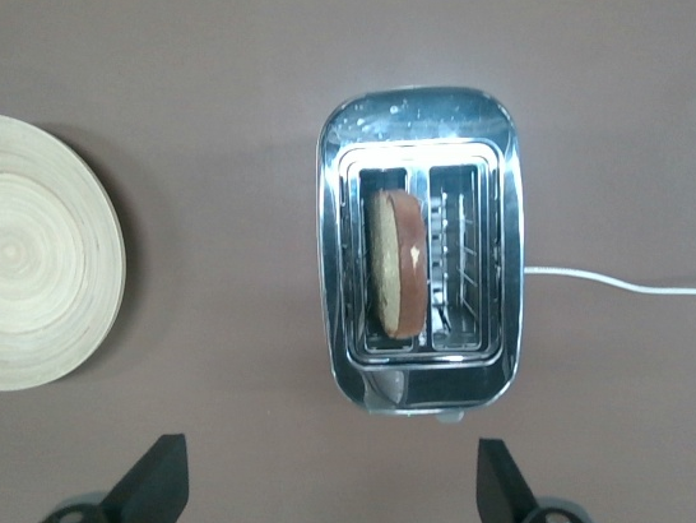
Input: Is it more than 30 centimetres from the camera to the toaster @ column 418, row 128?
Output: yes
Input: Camera distance of the point at column 190, row 197 in cm? Roughly is fine. Don't use digits.
Output: fifty-seven centimetres
Input: The point at column 652, row 370: less than 100 centimetres from camera?
Output: yes
Input: how far away is the point at column 4, row 273 from the camera in this shot
Use cm. Roughly is fine. Don't use digits.
Output: fifty-nine centimetres
